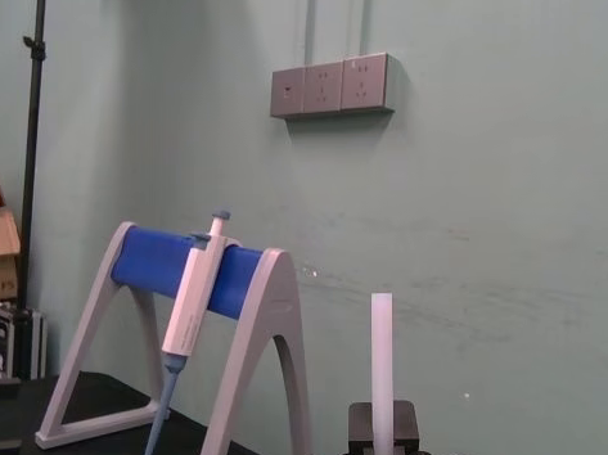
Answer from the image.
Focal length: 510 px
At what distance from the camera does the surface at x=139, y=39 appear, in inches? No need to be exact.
54
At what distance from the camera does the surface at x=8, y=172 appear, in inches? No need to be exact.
80
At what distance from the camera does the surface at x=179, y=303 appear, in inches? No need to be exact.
20
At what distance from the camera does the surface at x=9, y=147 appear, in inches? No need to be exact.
80
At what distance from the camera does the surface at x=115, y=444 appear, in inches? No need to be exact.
25
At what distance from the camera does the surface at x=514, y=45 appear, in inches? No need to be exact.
27
